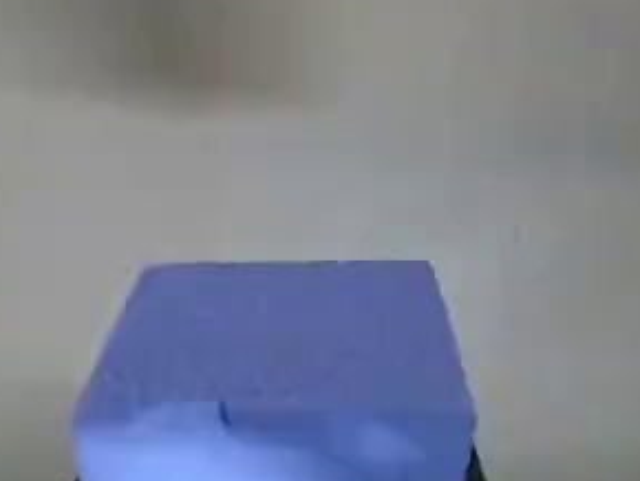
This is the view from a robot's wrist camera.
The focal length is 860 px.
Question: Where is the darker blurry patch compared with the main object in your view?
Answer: The blurry dark patch is above the bluish-purple block in my view.

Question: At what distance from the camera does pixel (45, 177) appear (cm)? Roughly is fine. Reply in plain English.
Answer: The camera depth at pixel (45, 177) is 29 cm.

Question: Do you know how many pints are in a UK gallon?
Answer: 8 pints.

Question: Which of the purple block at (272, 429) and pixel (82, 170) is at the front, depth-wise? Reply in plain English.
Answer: Between the purple block at (272, 429) and pixel (82, 170), the one more in the foreground is the purple block at (272, 429).

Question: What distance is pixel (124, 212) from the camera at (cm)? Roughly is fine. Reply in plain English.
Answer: The image puts pixel (124, 212) at a depth of 29 cm.

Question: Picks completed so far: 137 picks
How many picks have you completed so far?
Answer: I have completed 137 picks so far.

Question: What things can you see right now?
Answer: A bluish-purple block and a pale grey surface.

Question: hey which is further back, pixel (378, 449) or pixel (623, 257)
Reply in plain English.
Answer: In this photo, of pixel (378, 449) and pixel (623, 257), the more distant one is pixel (623, 257).

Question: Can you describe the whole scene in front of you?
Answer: I see a bluish-purple, block-like object close to my camera, with its near side lit a brighter blue. Behind it is a plain, pale grey surface with a blurry darker patch towards the top.

